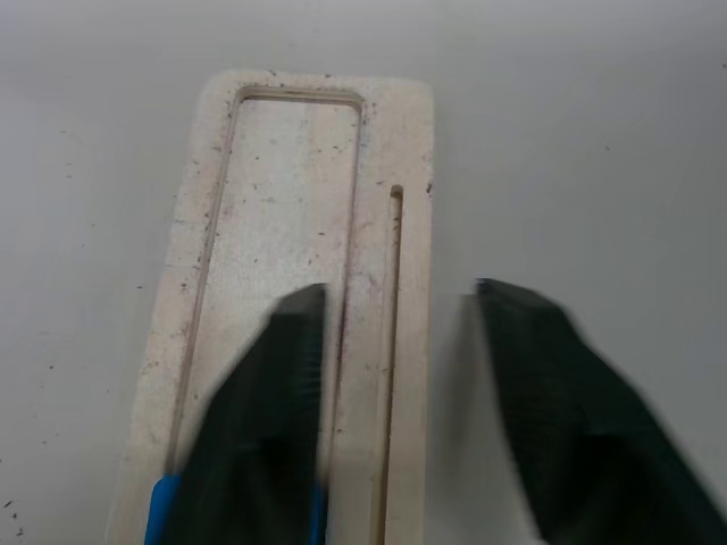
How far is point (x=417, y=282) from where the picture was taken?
Approx. 102mm.
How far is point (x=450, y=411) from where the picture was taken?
Approx. 98mm.
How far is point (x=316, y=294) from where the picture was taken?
Approx. 101mm.
